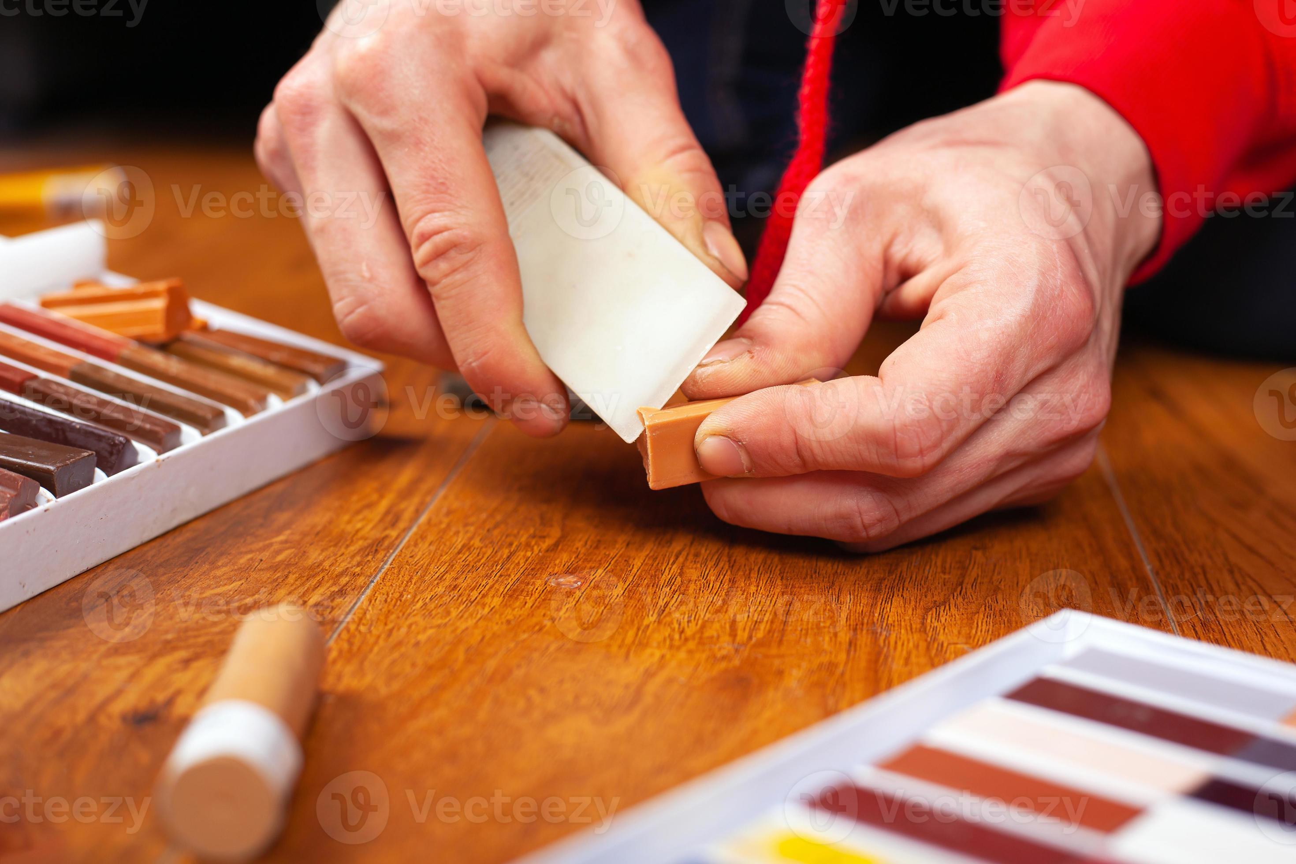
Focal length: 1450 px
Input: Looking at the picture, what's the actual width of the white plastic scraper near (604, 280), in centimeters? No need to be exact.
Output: Something like 4cm.
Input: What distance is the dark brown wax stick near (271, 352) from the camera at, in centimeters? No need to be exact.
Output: Depth: 34cm.
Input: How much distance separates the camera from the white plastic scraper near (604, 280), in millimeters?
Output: About 295mm from the camera.
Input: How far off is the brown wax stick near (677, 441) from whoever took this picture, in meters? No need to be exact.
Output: Roughly 0.28m from the viewpoint.
